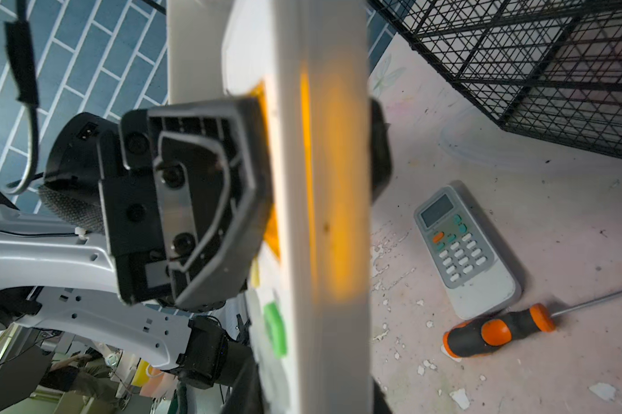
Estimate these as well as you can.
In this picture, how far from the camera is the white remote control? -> 26.5 cm
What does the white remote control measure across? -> 5.4 cm
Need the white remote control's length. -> 12.9 cm
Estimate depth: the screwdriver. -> 23.8 cm
